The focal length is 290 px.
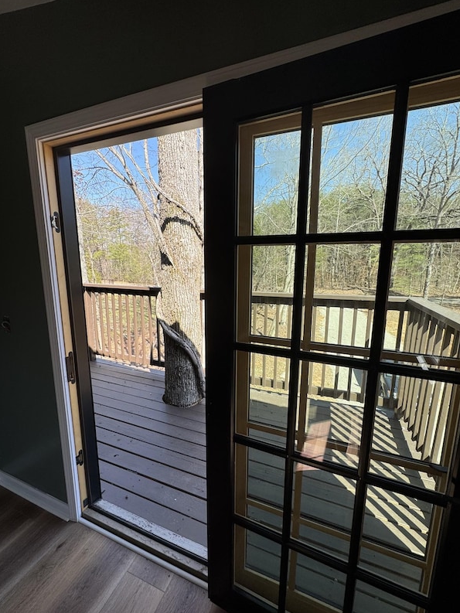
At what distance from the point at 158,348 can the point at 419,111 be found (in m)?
3.60

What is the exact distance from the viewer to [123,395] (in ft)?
10.7

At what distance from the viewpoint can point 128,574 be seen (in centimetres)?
142

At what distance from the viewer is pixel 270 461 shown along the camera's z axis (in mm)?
1119

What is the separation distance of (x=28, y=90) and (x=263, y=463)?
192cm

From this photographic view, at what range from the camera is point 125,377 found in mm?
3741

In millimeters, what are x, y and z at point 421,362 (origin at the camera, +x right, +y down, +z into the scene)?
(546, 159, 838)

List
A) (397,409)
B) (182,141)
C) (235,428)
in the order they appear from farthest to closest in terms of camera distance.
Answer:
(182,141)
(235,428)
(397,409)

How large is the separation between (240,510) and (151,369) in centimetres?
299

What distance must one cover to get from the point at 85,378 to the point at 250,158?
56.8 inches

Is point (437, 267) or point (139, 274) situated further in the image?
point (139, 274)

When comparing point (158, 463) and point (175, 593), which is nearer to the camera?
point (175, 593)

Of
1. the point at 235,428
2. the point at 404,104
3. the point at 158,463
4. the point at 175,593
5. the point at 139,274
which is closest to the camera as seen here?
the point at 404,104

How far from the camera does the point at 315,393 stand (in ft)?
3.34

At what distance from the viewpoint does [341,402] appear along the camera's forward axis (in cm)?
98

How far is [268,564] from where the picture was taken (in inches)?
47.0

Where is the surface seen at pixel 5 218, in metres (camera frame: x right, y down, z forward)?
(-1.17, -0.46, 1.51)

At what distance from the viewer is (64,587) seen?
1.35m

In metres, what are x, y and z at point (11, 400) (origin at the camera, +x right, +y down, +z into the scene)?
(-1.35, 0.58, 1.78)

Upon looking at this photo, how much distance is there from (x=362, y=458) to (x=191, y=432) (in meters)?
1.94

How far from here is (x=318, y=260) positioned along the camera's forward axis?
3.07 feet

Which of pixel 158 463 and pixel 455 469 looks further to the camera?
pixel 158 463
